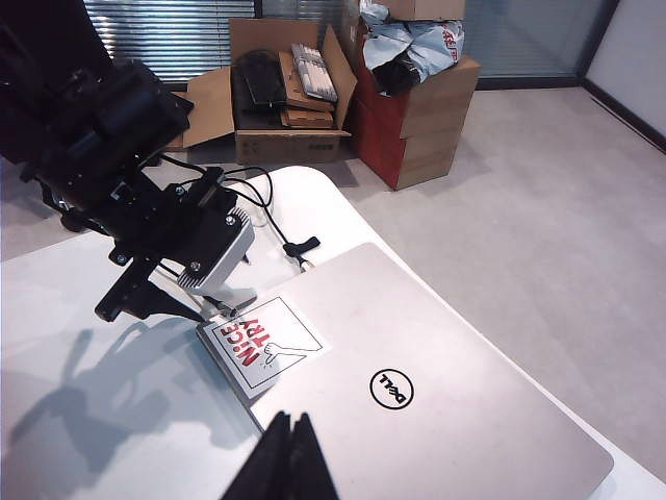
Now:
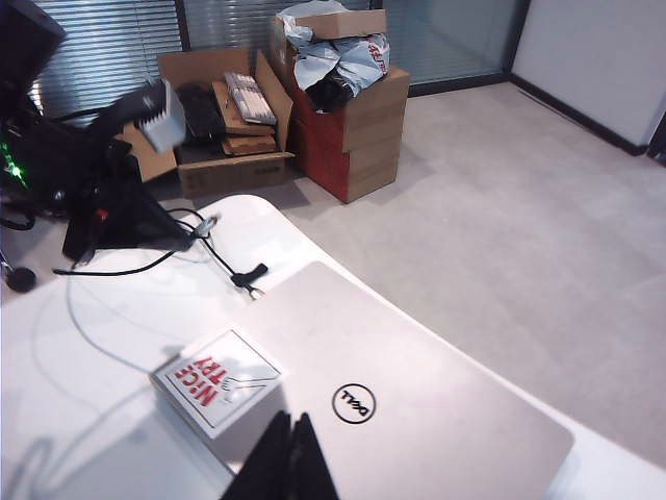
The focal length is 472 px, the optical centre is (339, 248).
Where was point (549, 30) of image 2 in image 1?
[633, 39]
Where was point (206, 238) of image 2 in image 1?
[266, 204]
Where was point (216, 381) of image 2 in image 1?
[260, 344]
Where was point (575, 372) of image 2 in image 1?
[607, 396]
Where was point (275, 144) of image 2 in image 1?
[332, 121]
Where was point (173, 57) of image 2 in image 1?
[244, 23]
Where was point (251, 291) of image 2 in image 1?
[302, 262]
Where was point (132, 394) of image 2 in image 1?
[178, 341]
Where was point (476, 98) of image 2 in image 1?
[544, 100]
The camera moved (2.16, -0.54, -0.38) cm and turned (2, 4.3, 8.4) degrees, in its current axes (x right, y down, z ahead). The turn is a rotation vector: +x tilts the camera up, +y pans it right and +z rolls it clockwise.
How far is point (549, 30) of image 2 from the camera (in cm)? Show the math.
In image 1: (633, 39)
Lens distortion: small
Corrected for the turn = (633, 39) rotated by (-2, -4.3, -8.4) degrees = (552, 30)
Parallax in x = 552 - 549 = 3 px, too small to triangulate
Estimated depth ≈ 254.5 cm
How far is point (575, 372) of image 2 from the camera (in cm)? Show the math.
In image 1: (607, 396)
Lens distortion: small
Corrected for the turn = (607, 396) rotated by (-2, -4.3, -8.4) degrees = (583, 371)
Parallax in x = 583 - 575 = 8 px, too small to triangulate
Estimated depth ≈ 131.0 cm
